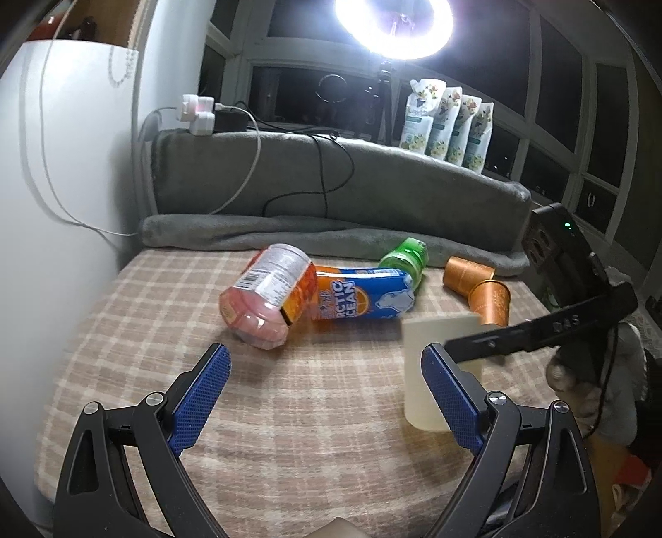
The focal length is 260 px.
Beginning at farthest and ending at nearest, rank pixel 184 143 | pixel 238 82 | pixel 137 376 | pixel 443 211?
pixel 238 82
pixel 443 211
pixel 184 143
pixel 137 376

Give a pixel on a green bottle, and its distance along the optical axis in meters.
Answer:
(406, 261), 0.336 meters

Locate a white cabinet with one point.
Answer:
[82,152]

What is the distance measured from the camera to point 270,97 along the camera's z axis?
36.45 inches

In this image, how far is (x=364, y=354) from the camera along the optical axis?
273 millimetres

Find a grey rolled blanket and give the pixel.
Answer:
[331, 236]

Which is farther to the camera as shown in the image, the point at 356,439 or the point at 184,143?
the point at 184,143

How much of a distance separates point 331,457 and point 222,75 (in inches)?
48.39

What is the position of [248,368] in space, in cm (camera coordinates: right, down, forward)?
(-7.7, 9.1, 23.1)

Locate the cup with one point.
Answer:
[414, 372]

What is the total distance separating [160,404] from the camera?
2.43 inches

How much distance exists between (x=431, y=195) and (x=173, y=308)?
0.466 metres

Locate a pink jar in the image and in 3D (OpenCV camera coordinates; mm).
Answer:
(265, 302), at (-53, 23, 215)

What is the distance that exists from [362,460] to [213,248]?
1.226ft

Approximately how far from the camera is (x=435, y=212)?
1.503 ft

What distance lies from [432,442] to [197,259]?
40.4 centimetres

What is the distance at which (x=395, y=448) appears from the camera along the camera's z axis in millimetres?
178

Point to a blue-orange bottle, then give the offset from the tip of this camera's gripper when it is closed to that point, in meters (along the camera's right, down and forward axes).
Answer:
[360, 294], offset (0.038, -0.014, 0.152)

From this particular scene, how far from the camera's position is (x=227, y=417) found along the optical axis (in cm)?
18.2

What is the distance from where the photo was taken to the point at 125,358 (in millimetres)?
198

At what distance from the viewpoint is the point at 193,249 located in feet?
1.295

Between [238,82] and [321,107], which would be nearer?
[238,82]

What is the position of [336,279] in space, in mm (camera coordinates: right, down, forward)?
(10, 5, 280)
